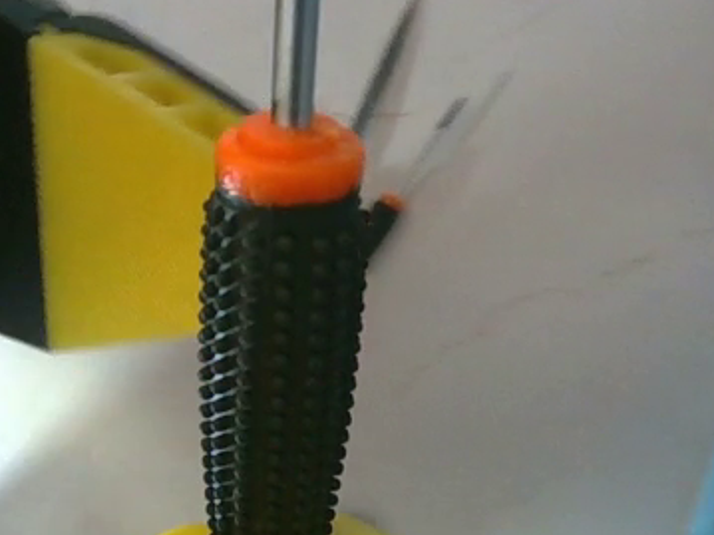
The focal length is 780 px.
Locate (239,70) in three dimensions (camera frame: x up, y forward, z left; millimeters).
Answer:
(107, 425, 64)

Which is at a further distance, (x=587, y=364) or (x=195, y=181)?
(x=587, y=364)

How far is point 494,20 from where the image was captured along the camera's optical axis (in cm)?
34.8

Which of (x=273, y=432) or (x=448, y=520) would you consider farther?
(x=448, y=520)

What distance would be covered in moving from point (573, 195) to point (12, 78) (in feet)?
0.754

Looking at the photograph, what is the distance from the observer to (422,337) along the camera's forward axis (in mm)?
327

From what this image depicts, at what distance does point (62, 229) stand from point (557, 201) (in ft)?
0.725

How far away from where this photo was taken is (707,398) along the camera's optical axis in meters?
0.269

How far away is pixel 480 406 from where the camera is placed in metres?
0.306

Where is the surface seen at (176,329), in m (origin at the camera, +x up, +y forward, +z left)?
(-0.010, 0.128, 0.030)

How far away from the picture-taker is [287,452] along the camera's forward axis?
0.231ft

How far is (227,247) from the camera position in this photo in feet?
0.214

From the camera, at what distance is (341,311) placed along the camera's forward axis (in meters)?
0.067

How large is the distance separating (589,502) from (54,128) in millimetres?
225

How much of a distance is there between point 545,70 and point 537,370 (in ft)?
0.401

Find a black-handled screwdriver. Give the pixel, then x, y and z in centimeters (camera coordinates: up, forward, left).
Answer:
(283, 390), at (-1.1, 6.7, 0.6)

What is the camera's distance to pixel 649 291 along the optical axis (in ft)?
0.940

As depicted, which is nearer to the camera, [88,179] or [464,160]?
[88,179]
